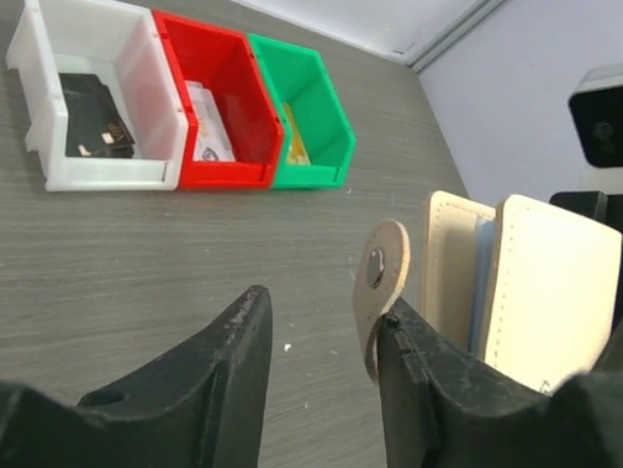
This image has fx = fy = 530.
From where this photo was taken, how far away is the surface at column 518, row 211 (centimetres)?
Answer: 13.3 centimetres
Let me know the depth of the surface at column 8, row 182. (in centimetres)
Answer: 45.4 centimetres
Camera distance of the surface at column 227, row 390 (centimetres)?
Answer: 8.8 centimetres
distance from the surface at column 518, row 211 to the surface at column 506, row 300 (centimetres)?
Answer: 2.3 centimetres
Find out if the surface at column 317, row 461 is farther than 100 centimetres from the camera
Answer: nope
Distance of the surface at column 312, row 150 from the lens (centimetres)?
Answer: 71.5 centimetres
